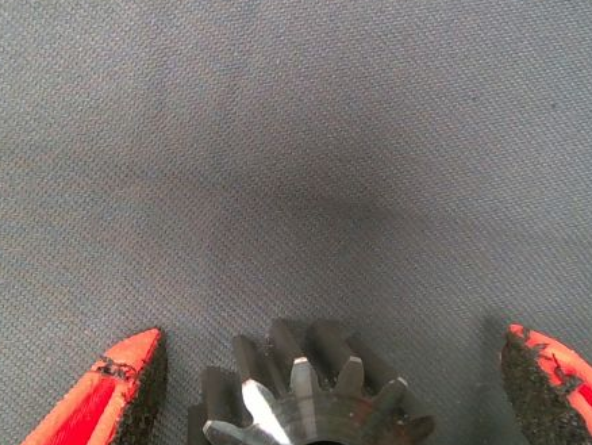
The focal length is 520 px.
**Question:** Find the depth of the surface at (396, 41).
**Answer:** 0.110 metres

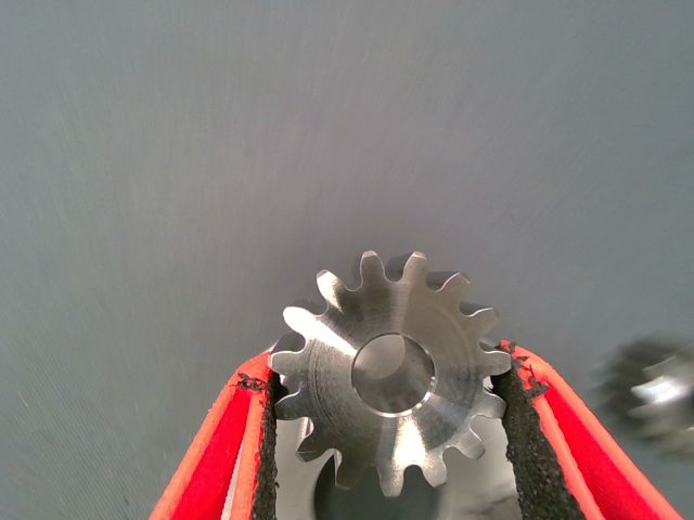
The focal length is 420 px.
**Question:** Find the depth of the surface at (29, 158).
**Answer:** 0.158 metres

